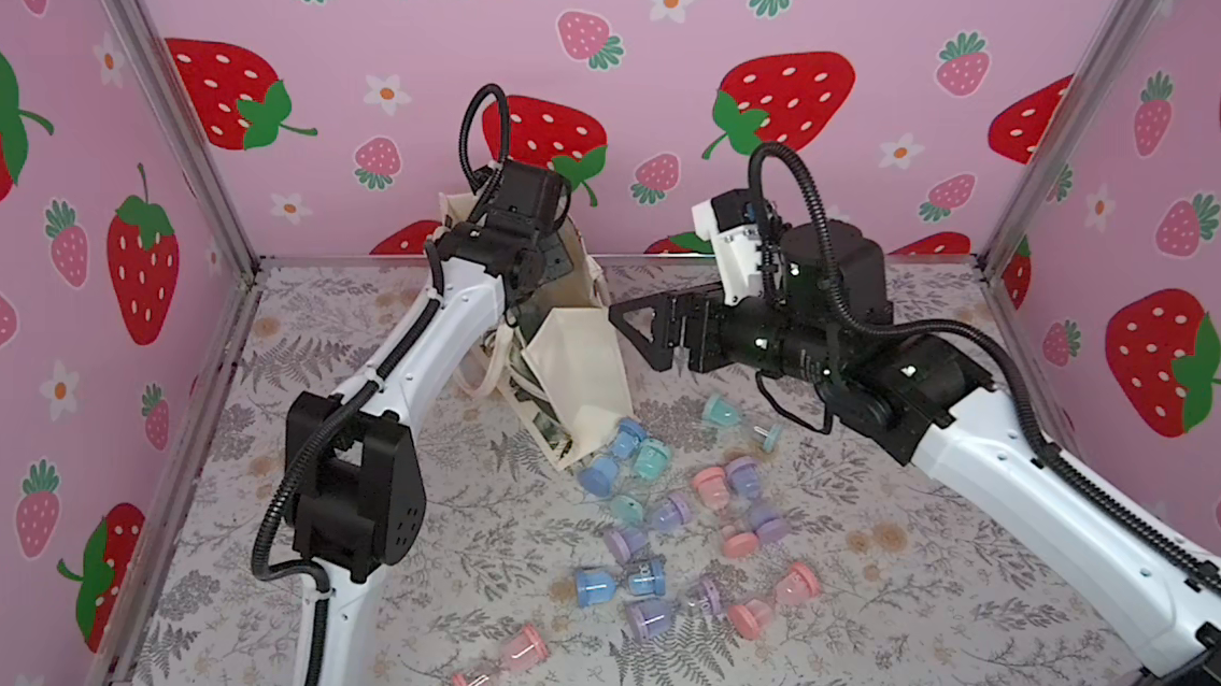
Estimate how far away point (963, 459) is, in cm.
50.1
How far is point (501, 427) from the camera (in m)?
1.041
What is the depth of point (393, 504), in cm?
56.7
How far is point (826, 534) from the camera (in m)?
0.949
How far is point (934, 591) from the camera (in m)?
0.904
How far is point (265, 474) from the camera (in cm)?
99.8
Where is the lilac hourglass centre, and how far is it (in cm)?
(649, 618), 84.7 cm
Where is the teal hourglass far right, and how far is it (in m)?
(769, 441), 0.996 m
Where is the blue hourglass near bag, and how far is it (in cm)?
(628, 436), 101.0 cm
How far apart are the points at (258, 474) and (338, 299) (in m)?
0.305
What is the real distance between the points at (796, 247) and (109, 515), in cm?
84.5
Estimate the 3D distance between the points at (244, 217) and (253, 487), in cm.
44.2
